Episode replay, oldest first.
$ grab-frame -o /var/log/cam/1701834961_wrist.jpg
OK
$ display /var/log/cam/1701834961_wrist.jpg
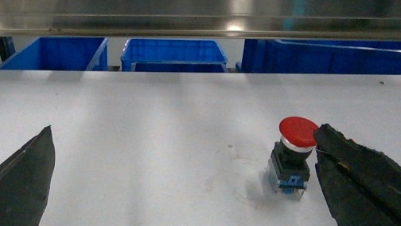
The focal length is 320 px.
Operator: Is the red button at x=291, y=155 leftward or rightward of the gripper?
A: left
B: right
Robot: B
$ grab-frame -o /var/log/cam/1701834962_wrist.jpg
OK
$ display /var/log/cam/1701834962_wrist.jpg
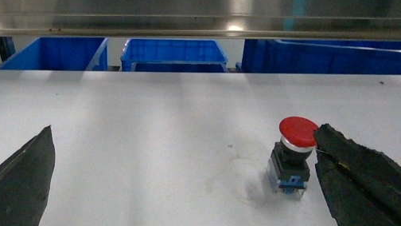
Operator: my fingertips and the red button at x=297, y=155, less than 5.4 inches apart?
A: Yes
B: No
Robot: B
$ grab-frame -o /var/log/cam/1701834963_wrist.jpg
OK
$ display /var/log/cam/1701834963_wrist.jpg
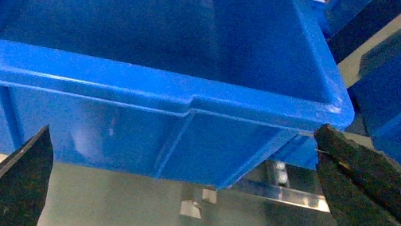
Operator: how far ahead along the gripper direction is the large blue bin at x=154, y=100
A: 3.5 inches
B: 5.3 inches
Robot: A
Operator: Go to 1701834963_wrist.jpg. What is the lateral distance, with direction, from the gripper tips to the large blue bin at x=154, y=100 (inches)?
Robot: 0.4 inches left
